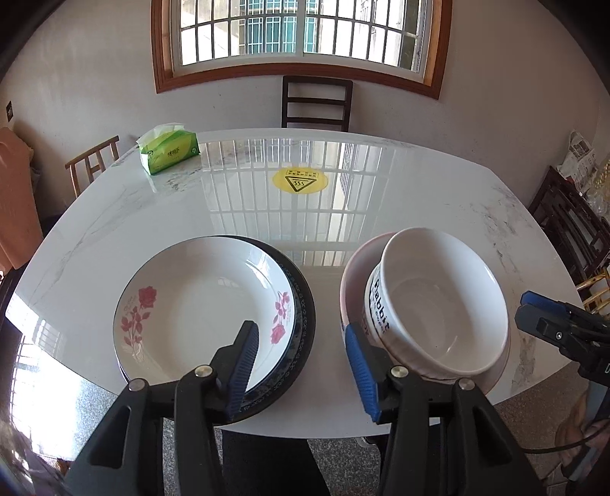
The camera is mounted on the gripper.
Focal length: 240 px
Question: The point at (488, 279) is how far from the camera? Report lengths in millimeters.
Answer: 140

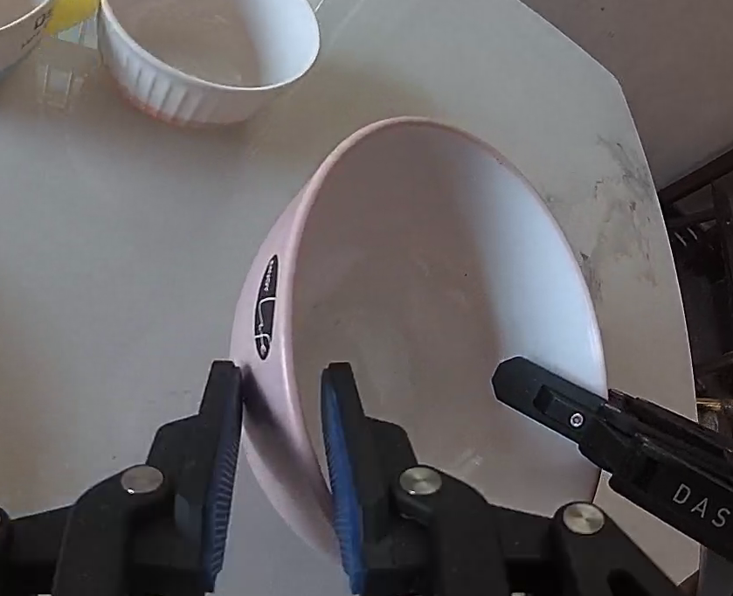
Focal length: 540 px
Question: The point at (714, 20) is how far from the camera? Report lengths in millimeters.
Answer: 1156

